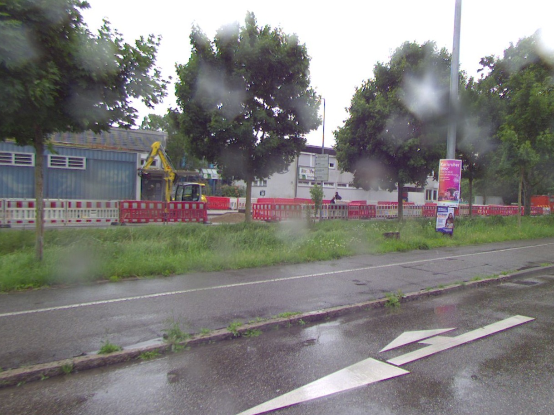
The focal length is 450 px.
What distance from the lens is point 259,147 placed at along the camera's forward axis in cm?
1778

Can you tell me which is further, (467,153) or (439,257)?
(467,153)

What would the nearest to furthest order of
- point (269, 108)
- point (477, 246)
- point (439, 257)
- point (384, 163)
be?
1. point (439, 257)
2. point (477, 246)
3. point (269, 108)
4. point (384, 163)

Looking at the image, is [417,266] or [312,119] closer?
[417,266]

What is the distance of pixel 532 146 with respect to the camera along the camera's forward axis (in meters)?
17.9

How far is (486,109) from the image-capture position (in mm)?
29211

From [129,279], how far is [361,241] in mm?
6632

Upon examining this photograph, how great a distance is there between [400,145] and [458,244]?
32.4 feet

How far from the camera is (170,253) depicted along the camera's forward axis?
9.88 m

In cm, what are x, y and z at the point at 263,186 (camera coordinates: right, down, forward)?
(-132, -211, 4752)

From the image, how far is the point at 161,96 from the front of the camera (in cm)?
845

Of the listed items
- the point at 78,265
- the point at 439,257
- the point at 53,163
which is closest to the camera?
the point at 78,265

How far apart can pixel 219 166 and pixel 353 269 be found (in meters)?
13.3

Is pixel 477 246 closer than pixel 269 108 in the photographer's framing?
Yes

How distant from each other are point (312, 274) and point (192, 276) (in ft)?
7.15

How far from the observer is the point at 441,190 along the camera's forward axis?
1545 centimetres

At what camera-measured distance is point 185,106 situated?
17871 millimetres

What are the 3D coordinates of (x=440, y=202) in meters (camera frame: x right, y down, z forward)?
(5.75, -0.17, 15.46)

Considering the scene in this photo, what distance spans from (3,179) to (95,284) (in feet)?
78.9

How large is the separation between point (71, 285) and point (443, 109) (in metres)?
22.1

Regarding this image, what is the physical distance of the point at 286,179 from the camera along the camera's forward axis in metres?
44.6

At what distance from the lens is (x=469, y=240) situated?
15167 mm

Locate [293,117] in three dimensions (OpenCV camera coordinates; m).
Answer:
(0.72, -3.71, 19.30)
